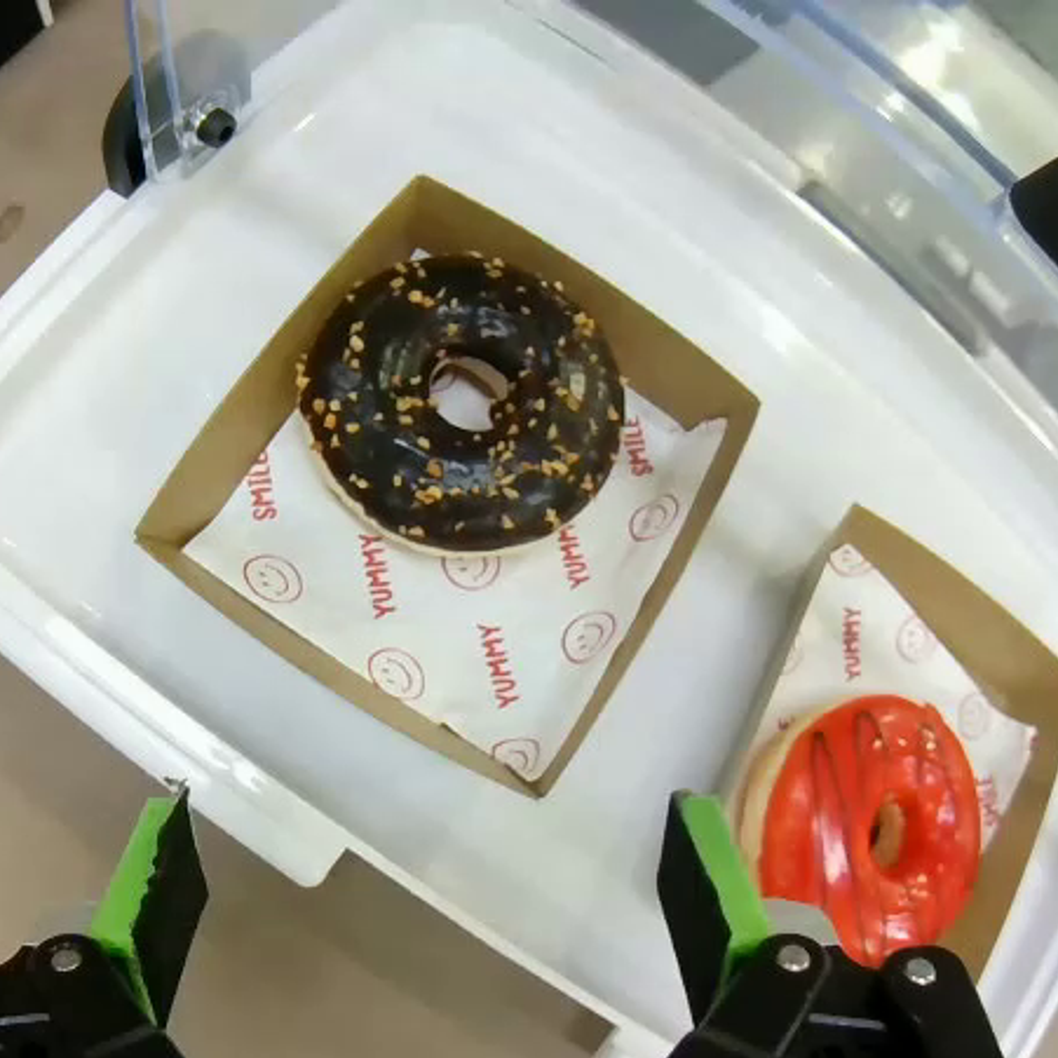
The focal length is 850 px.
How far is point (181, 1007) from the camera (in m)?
0.227
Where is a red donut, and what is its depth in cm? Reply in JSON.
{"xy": [862, 803], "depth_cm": 21.9}
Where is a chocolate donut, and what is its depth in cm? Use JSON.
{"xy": [444, 486], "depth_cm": 21.9}
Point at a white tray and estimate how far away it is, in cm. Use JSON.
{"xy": [38, 444], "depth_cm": 23.5}
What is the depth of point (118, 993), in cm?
8.6
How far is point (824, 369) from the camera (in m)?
0.283
